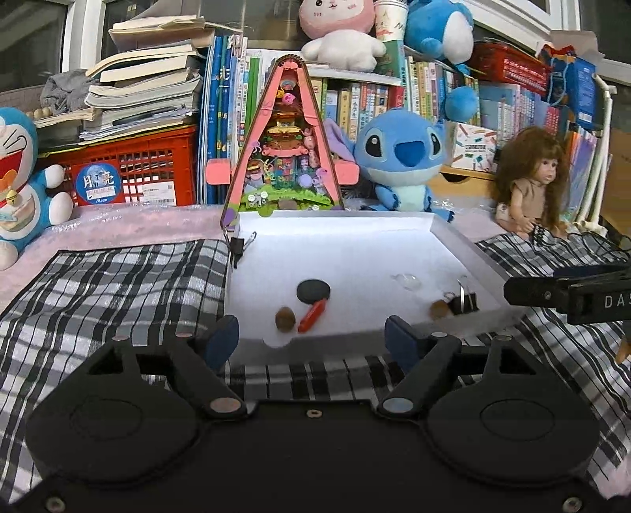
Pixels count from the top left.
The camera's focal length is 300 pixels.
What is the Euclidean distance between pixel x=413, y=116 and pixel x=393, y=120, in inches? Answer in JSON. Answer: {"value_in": 1.4}
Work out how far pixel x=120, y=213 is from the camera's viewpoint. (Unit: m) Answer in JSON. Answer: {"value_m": 0.406}
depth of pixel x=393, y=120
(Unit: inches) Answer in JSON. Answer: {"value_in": 15.8}
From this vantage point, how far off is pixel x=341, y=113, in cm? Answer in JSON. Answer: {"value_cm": 50.8}
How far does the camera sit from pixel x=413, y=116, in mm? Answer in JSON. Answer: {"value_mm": 401}
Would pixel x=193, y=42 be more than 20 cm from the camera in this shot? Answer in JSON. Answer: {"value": true}
